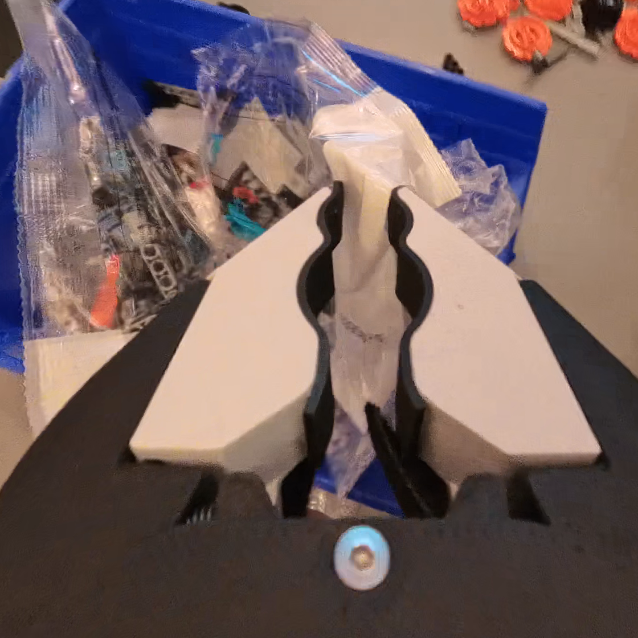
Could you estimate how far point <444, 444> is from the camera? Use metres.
Depth: 0.071 m.
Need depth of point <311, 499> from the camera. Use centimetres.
I'd say 24.4 cm.
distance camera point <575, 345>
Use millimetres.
Estimated at 77 mm.
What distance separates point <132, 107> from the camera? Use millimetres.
222 mm.
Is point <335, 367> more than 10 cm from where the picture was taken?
Yes
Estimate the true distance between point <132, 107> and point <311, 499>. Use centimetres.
That's roughly 21.1 cm.
